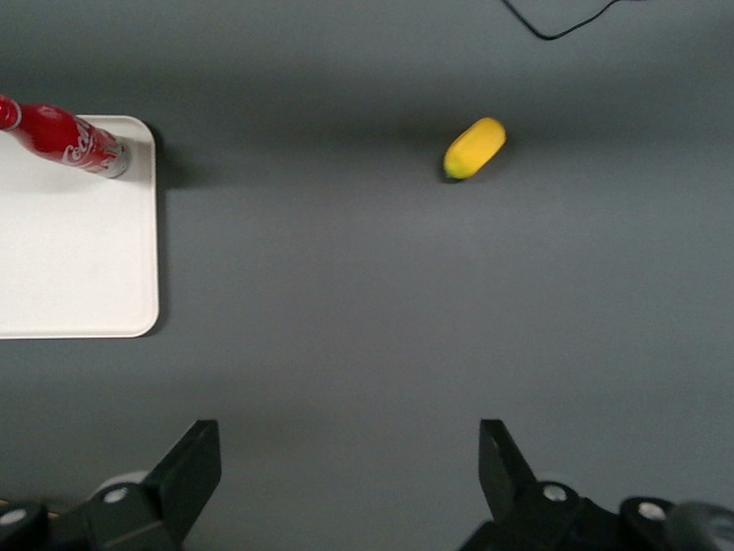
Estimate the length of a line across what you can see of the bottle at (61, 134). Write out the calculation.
Actual span: about 4.9 cm
Edges: (54, 161), (68, 113)
Apparent span = sqrt((68 - 54)^2 + (161 - 113)^2) = 50 px
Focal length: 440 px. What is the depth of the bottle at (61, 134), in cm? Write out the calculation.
Depth = focal length * actual span / apparent span = 440 * 4.9 / 50 = 43.1 cm
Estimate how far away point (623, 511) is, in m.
0.09
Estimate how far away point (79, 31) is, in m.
0.52
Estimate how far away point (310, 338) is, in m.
0.56
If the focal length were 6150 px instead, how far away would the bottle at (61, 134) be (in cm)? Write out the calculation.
Depth = focal length * actual span / apparent span = 6150 * 4.9 / 50 = 602.7 cm
